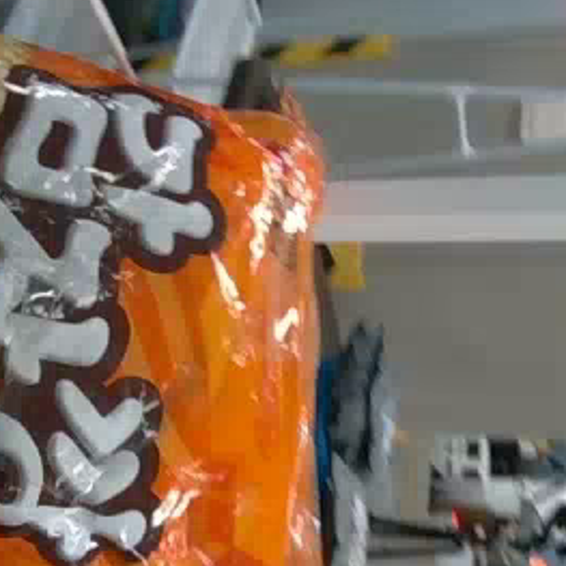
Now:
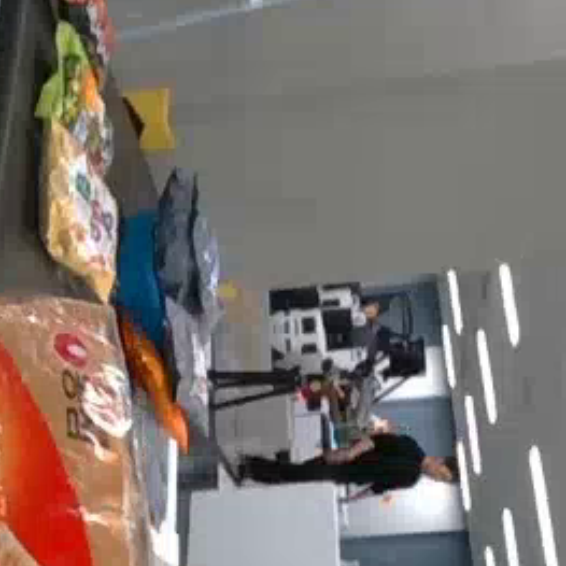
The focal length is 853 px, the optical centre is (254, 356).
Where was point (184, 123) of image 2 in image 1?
[377, 274]
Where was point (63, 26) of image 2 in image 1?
hidden
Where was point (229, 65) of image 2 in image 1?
hidden
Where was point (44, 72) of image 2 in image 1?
hidden
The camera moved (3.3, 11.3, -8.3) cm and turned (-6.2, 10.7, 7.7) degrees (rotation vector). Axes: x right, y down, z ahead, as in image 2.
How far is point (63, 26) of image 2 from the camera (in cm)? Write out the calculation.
Same point in image 1: hidden, so can't triangulate
Depth ≈ 123.3 cm
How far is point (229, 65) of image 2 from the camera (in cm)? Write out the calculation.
Same point in image 1: hidden, so can't triangulate
Depth ≈ 174.0 cm
